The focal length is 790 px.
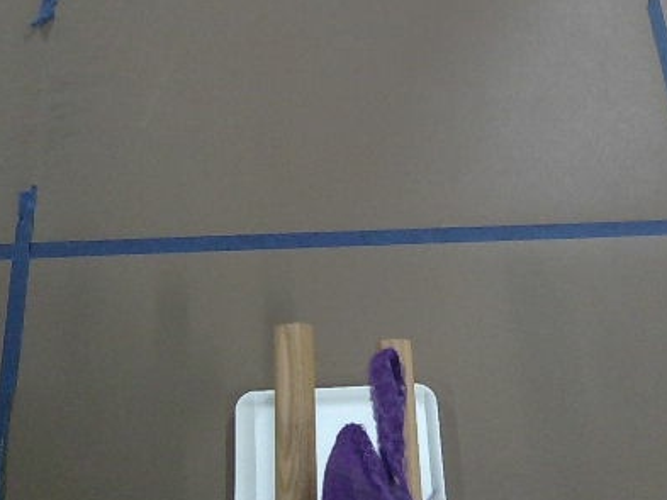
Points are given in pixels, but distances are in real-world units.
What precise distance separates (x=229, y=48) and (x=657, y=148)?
0.275 metres

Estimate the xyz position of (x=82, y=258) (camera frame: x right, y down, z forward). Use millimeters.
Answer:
(-144, 5, 457)

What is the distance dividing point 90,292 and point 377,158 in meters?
0.185

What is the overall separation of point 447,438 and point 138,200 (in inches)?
8.85

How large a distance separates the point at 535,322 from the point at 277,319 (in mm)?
146

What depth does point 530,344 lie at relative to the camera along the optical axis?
439 millimetres

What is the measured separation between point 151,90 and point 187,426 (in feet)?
0.693

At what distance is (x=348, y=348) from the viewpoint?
1.437ft

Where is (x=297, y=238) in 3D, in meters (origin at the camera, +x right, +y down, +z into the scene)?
(-0.021, -0.007, 0.462)

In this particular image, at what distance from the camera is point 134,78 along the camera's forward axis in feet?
1.644

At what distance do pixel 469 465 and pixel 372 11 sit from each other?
11.62 inches

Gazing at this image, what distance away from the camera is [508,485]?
41.1 centimetres

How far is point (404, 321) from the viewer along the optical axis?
0.444m

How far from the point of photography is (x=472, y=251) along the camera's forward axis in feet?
1.507

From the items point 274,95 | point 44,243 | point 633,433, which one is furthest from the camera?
point 274,95

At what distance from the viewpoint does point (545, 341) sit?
0.440 metres

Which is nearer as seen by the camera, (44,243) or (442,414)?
(442,414)

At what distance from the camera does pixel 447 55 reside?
50.9 cm

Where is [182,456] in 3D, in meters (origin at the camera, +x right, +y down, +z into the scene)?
(-0.080, 0.110, 0.416)

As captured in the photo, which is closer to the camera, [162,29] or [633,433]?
[633,433]

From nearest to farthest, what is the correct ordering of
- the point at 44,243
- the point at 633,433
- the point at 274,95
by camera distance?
the point at 633,433, the point at 44,243, the point at 274,95

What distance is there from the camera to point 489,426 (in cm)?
42.2
